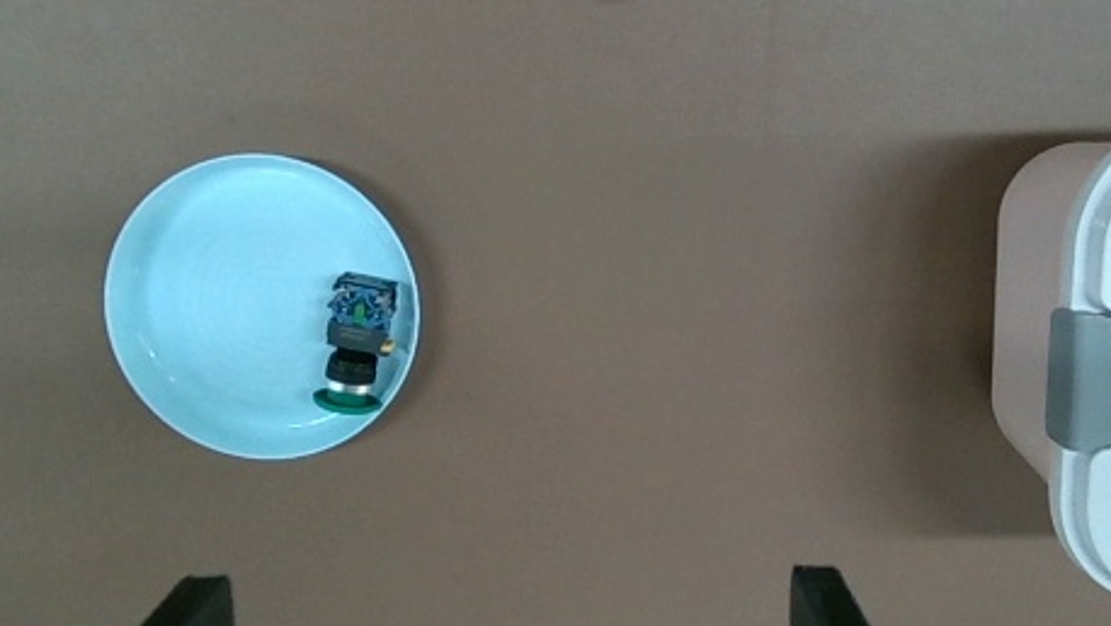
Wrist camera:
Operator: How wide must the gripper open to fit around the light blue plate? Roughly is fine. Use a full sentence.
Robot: The light blue plate is roughly 185 millimetres across.
